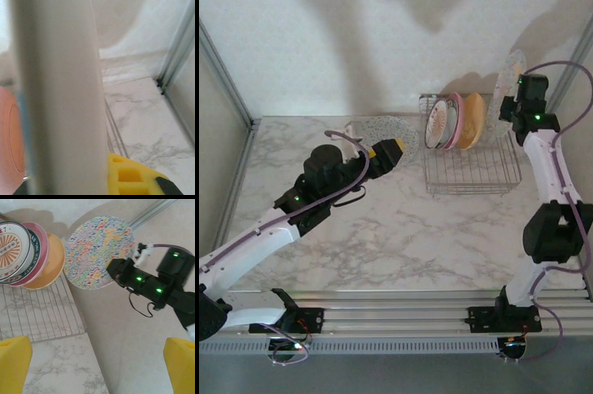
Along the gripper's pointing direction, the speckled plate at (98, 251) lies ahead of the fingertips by 0.414 metres.
